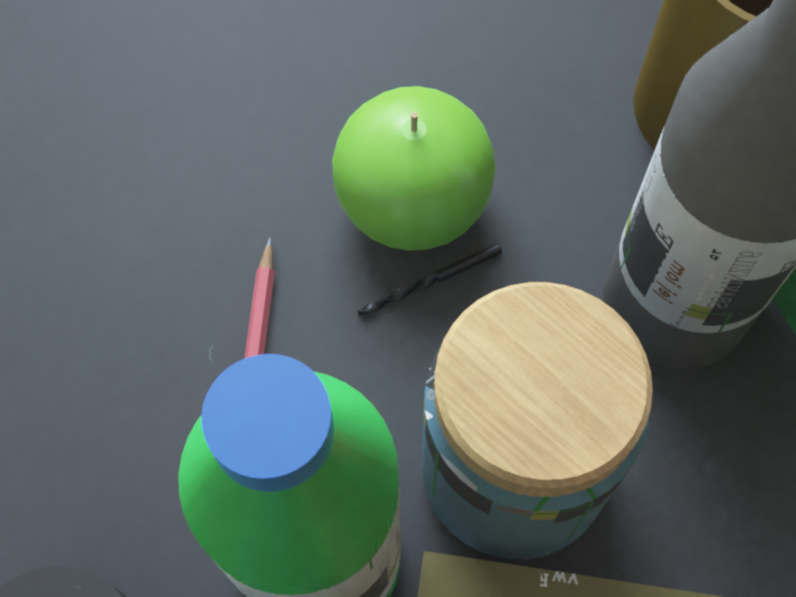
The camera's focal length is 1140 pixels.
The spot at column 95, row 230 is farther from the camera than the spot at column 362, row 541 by 179 millimetres.
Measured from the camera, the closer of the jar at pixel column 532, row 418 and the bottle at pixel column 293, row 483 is the bottle.
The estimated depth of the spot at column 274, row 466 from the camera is 258 millimetres.
